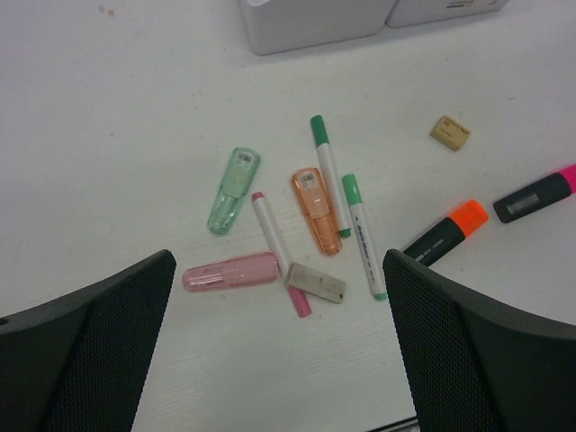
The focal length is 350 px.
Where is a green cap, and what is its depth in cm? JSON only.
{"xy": [348, 180], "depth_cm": 34.0}
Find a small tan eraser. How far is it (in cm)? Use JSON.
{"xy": [448, 130], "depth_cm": 35.0}
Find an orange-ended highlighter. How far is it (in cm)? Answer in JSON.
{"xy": [307, 180], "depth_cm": 32.9}
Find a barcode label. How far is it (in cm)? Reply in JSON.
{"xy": [528, 202], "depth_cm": 34.1}
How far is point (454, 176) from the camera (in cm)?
35.4
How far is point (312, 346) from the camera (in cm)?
31.8
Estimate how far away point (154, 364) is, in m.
0.31
